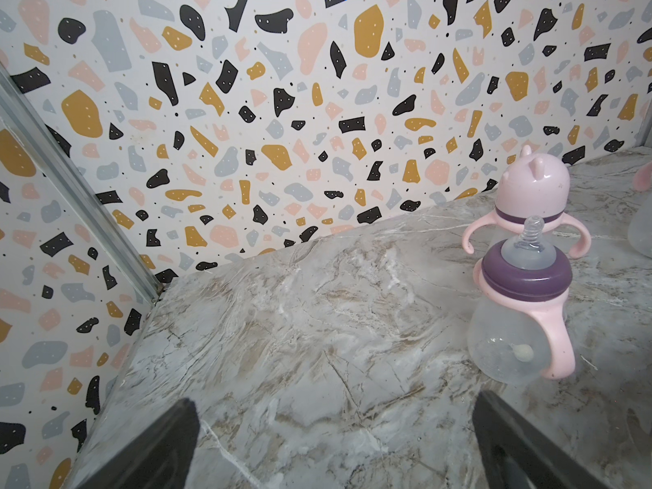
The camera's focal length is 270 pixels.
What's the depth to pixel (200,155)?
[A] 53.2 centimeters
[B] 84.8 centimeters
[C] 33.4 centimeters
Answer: [A]
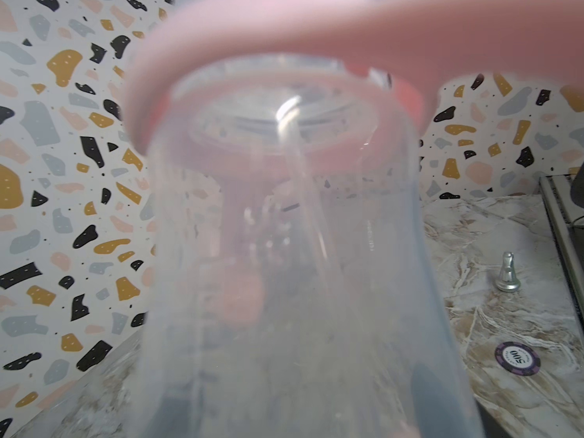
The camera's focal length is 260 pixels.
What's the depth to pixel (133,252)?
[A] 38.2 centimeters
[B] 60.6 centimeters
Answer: [B]
